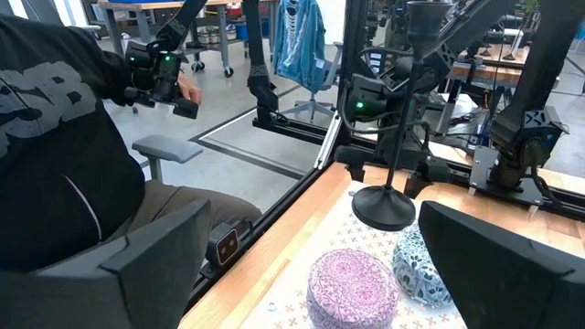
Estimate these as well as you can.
To be placed on the pink puck at (352, 288), does the tall candle stick holder at (385, 209) have to go down or up in the frame?

Down

To be centred horizontally in the shot, must the tall candle stick holder at (385, 209) move to the right or to the left?

Left

Would a 39 cm advance of the gripper push its fingertips past the spot where they're even with the tall candle stick holder at (385, 209)?

Yes

Which horizontal side of the pink puck at (352, 288) does the robot's hand occupy in the photo?

Left

